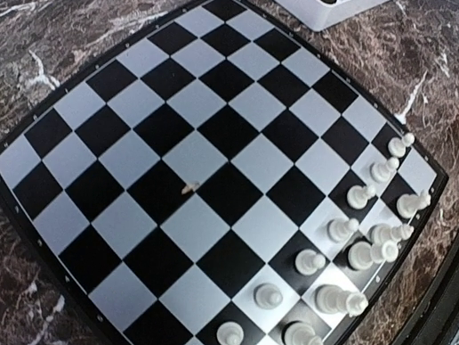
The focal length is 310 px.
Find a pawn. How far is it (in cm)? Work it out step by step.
Location: (359, 194)
Edges: (361, 186), (361, 209)
Size in pixels = 209 - 186 = 23 px
Real size: about 1.5 cm
Depth = focal length * real size / size in pixels = 310 * 1.5 / 23 = 20.2 cm
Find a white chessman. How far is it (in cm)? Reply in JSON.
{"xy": [332, 299], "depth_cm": 17.1}
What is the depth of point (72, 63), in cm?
23.6
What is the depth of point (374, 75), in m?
0.253
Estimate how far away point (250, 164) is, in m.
0.202
